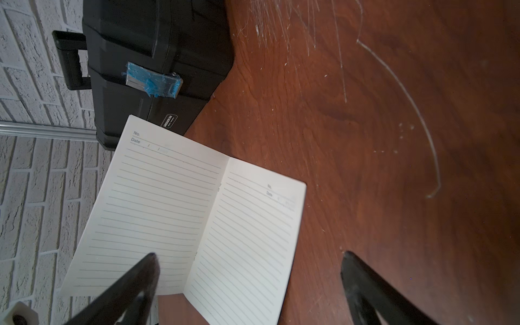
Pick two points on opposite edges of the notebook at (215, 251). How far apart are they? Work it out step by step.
Physical size: about 23.6 cm
Edge pixels: (94, 204), (288, 280)
Apparent size = sqrt((288 - 94)^2 + (280 - 204)^2) = 208 px
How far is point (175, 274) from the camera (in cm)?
27.5
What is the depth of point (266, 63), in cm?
22.7
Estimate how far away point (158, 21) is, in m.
0.211
